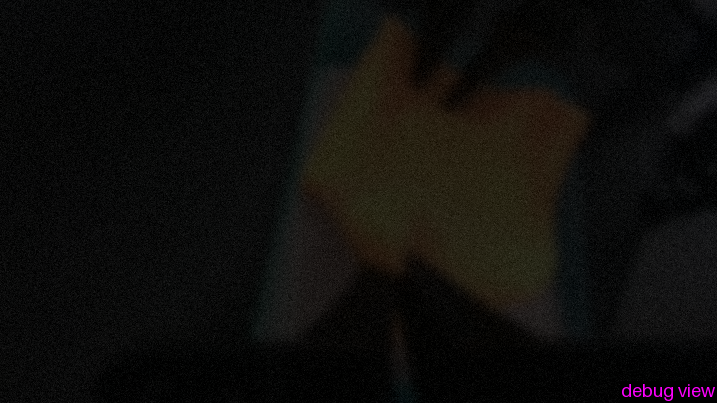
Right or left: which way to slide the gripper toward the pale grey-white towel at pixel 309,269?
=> Left.
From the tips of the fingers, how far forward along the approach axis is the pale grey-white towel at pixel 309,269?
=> 0.086 m.
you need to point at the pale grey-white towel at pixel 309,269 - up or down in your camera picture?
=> Down.
